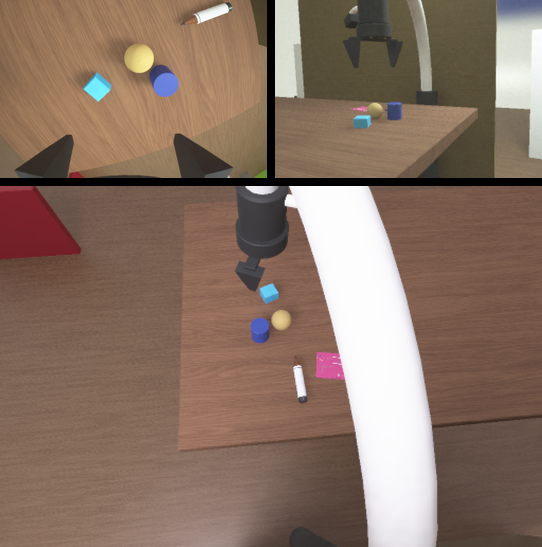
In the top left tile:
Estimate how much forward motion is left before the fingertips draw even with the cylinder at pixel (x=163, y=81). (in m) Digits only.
0.087
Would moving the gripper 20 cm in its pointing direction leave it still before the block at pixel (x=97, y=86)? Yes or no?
no
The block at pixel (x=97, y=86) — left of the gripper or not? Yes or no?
yes
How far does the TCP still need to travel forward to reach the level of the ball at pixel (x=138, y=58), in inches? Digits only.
3.4
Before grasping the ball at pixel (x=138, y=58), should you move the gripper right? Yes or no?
yes
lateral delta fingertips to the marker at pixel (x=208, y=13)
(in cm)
right: 12.2
